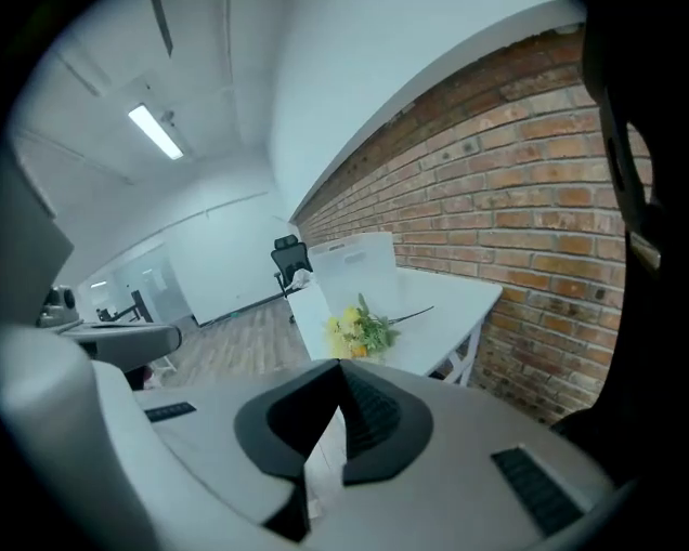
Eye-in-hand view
Between the surface at 215,219 and the surface at 261,364, the distance is 8 feet.
The scene depth at the surface at 217,204 is 8 feet.
Along the optical axis, the surface at 276,296 is offset behind the surface at 373,281 by 8 feet.
